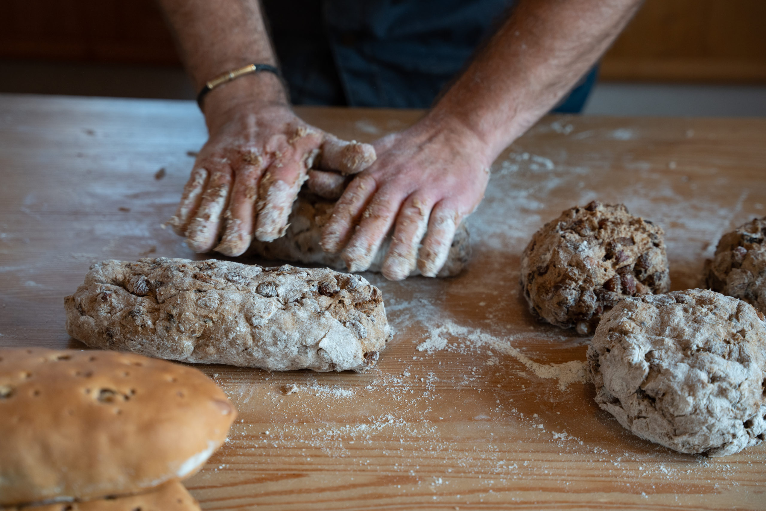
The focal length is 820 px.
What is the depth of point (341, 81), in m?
0.99
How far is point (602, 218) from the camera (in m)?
0.66
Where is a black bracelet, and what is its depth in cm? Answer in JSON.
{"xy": [236, 75], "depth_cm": 80.1}
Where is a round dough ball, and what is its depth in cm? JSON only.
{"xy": [591, 263], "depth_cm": 62.8}
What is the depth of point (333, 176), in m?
0.69
